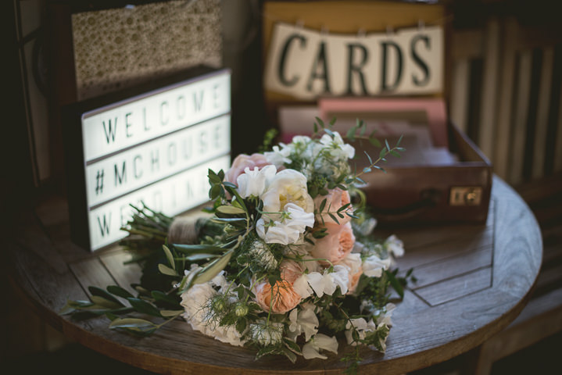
spatial distance the brown leather suitcase located at <433, 187> to the suitcase latch located at <465, 195>: 0.05 m.
spatial distance pixel <248, 211> to the pink paper card located at <391, 110>: 0.64 m.
spatial distance pixel <272, 213> to pixel <434, 180>: 0.42 m.
nearer of the suitcase latch located at <465, 195> and the pink paper card located at <391, 110>: The suitcase latch.
which farther pixel <248, 211> or pixel <434, 180>: Pixel <434, 180>.
